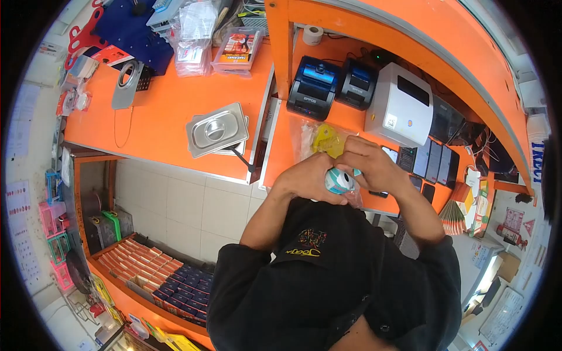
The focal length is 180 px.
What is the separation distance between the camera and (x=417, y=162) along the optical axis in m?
0.533

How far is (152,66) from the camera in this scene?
1.595 feet

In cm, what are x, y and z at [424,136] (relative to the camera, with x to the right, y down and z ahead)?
(42.1, -12.8, 39.2)

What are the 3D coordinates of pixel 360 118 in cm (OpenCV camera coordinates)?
(26.5, -20.8, 53.6)

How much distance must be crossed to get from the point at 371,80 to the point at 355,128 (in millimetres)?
176

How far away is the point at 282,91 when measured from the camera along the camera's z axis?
53.6 cm

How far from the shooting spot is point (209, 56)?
0.480 metres

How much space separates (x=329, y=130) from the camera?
478 mm

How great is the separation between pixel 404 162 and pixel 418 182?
106mm

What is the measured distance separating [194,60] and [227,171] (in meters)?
0.562

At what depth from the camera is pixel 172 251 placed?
1429mm

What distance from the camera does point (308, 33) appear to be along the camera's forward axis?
455 mm

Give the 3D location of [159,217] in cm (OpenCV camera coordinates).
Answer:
(-116.7, 35.9, 141.3)

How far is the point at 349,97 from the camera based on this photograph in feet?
1.627

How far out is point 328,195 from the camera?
1.004 ft
